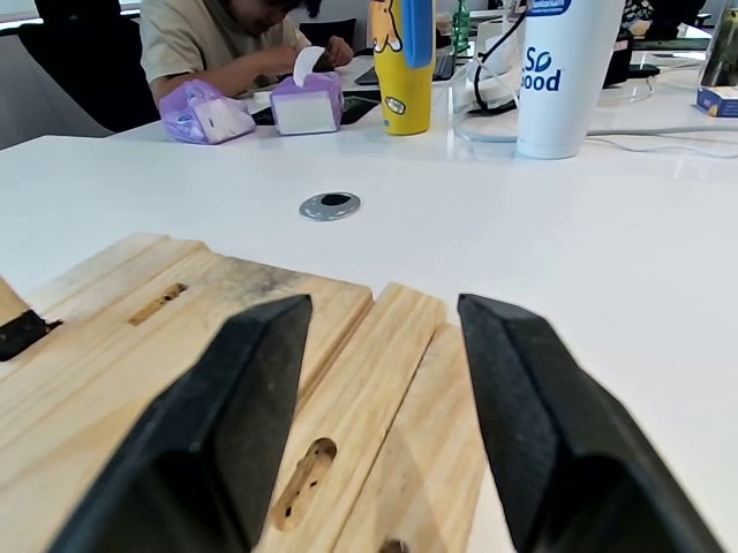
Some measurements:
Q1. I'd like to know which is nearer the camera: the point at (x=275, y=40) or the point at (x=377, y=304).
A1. point at (x=377, y=304)

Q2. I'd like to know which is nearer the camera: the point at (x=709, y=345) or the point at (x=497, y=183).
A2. point at (x=709, y=345)

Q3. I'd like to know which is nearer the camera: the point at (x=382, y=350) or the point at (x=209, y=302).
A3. point at (x=382, y=350)

